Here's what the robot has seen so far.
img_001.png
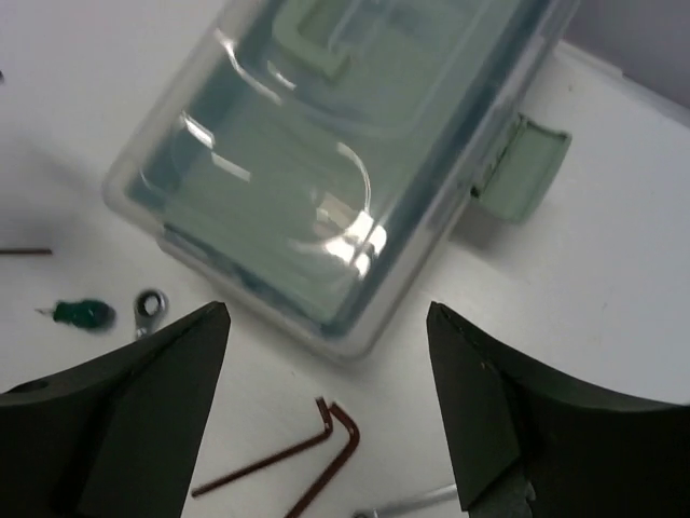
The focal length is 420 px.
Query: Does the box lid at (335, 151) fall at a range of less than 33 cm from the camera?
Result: Yes.
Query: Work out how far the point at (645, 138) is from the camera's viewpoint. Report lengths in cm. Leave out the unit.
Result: 43.8
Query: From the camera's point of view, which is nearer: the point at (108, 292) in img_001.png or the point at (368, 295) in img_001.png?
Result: point at (368, 295) in img_001.png
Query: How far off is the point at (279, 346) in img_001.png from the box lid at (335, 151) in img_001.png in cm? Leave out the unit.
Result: 25.8
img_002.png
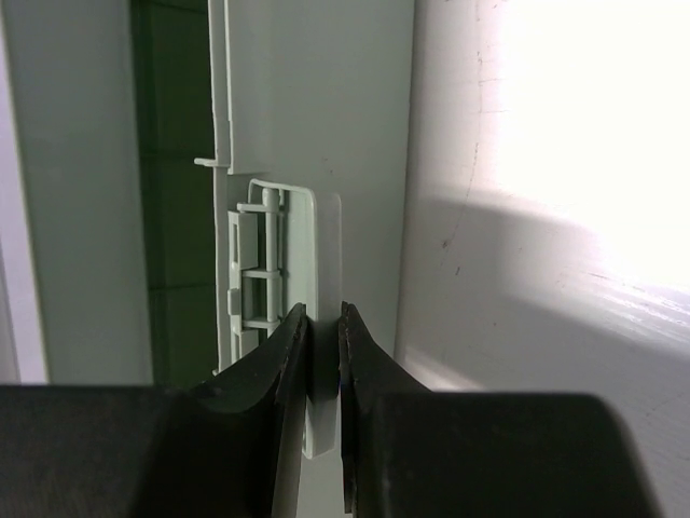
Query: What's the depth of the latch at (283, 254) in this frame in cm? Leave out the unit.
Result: 15.3
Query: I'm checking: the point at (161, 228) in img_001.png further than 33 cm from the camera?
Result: No.
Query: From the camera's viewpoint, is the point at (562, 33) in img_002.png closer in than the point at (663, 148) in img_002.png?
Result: No.
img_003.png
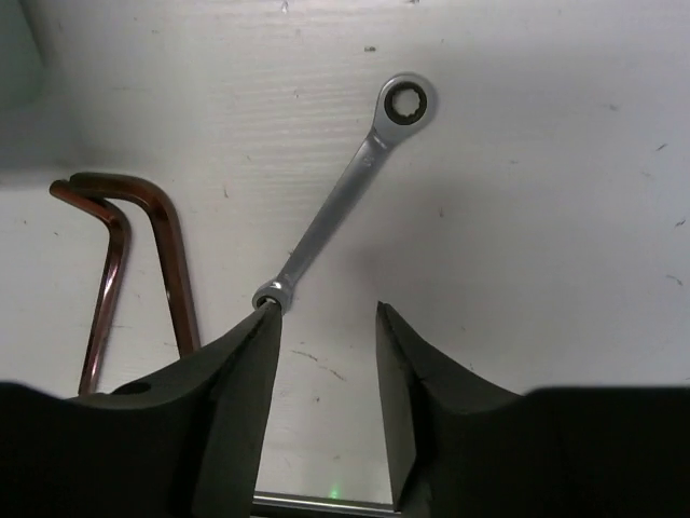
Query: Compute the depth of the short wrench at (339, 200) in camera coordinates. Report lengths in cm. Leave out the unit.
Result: 19.2
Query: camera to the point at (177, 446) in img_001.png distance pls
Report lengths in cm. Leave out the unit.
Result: 10.5
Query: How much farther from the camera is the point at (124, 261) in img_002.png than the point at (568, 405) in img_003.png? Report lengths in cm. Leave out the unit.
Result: 23.5
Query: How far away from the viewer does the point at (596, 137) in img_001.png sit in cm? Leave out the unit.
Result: 44.4
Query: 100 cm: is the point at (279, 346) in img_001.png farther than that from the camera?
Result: No.
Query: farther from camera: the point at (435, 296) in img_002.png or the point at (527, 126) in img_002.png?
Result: point at (435, 296) in img_002.png
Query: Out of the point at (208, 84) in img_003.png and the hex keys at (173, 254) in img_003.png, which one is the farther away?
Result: hex keys at (173, 254) in img_003.png
